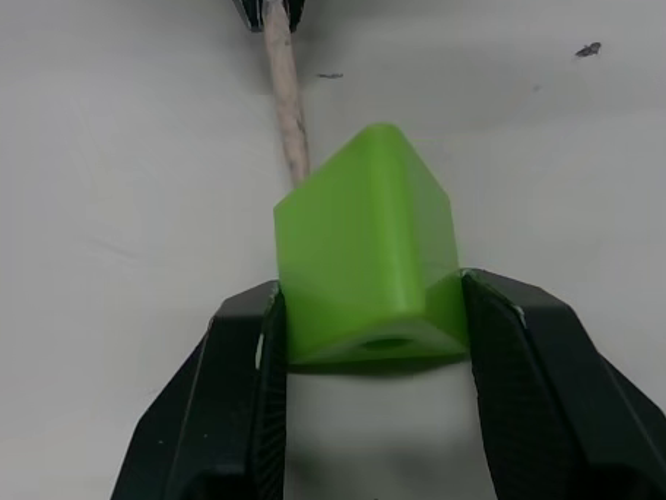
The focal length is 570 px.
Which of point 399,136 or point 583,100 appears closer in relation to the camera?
point 399,136

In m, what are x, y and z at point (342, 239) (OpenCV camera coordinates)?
(0.001, -0.002, 0.082)

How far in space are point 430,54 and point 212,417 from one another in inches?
3.77

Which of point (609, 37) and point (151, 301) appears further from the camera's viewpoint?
point (609, 37)

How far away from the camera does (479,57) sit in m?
0.128

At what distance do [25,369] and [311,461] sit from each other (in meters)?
0.050

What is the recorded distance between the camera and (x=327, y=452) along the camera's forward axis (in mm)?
90

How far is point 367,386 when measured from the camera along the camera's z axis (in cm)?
9.5

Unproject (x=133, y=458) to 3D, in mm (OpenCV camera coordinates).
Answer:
(-22, 23, 61)

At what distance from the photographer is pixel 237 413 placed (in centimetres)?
6.3

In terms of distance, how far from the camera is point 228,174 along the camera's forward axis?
0.113m

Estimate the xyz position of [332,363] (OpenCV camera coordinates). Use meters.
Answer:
(0.000, 0.019, 0.096)

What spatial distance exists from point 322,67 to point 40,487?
0.095 metres

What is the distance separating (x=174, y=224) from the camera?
4.25 inches

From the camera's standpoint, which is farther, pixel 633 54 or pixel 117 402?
pixel 633 54

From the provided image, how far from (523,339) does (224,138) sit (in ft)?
0.242

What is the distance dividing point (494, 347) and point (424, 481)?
0.084 feet

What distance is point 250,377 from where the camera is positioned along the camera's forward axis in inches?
2.66

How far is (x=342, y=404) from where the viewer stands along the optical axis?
9.4cm

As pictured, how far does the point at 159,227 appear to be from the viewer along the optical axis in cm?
10.7

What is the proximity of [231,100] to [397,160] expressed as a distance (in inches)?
2.19
